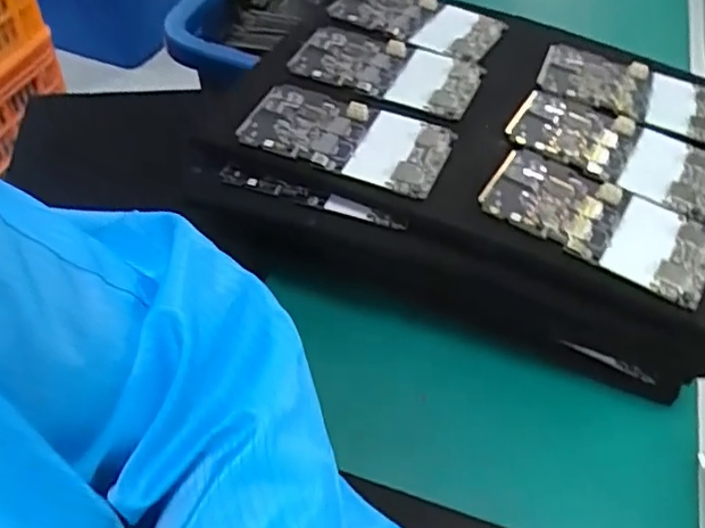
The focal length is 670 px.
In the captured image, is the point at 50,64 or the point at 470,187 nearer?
the point at 470,187

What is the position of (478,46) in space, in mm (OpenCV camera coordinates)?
(94, -162, 499)

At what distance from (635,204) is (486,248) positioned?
96 millimetres

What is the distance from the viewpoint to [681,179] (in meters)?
0.421

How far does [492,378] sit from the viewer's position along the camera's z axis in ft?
1.425

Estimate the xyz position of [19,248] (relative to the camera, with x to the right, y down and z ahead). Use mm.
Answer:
(-125, -6, 250)

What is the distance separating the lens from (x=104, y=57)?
170.9 cm

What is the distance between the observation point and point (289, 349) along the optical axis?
1.000ft

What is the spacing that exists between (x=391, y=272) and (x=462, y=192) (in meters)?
0.066

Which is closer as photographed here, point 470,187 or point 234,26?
point 470,187

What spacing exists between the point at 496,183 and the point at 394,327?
0.116 metres

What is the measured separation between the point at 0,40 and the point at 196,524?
3.825ft

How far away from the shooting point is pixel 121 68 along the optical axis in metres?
1.686

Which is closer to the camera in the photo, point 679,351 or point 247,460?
point 247,460

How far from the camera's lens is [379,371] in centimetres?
44.6

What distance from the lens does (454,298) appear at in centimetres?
41.9

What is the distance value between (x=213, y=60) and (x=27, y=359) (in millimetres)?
583

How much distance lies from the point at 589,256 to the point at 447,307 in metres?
0.094

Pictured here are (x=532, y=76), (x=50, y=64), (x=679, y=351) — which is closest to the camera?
(x=679, y=351)

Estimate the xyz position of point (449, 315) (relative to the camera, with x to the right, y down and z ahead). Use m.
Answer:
(0.063, 0.033, 0.431)

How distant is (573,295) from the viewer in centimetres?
38.2

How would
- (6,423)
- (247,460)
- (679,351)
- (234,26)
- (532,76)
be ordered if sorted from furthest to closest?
(234,26), (532,76), (679,351), (247,460), (6,423)

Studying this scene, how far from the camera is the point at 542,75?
18.63 inches
